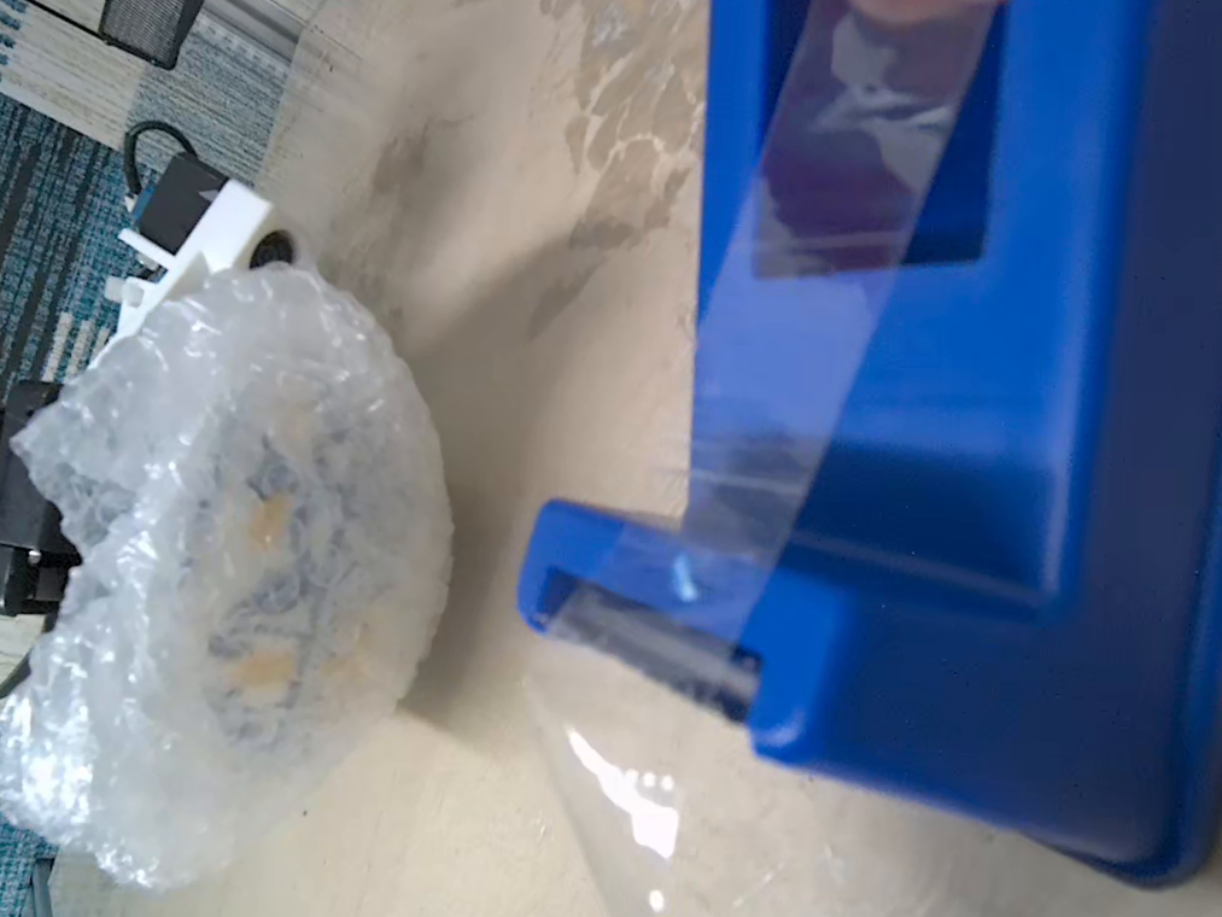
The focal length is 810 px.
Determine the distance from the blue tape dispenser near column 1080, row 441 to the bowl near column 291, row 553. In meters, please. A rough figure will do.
0.16 m
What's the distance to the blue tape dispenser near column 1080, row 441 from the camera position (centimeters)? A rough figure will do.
7 cm
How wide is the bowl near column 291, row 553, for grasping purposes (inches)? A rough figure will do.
3 in
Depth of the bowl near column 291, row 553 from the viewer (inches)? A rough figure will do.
7 in
